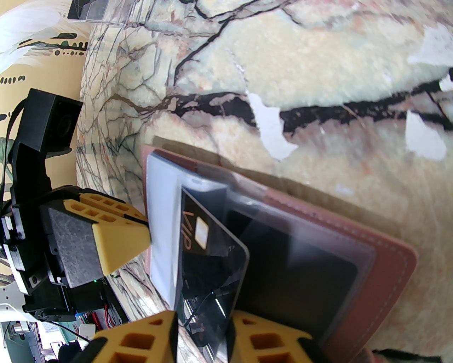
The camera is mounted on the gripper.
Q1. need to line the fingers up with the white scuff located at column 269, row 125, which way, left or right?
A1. right

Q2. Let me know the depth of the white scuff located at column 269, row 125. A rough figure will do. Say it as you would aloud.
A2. eight centimetres

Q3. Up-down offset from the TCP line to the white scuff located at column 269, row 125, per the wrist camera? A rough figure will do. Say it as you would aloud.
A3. up by six centimetres

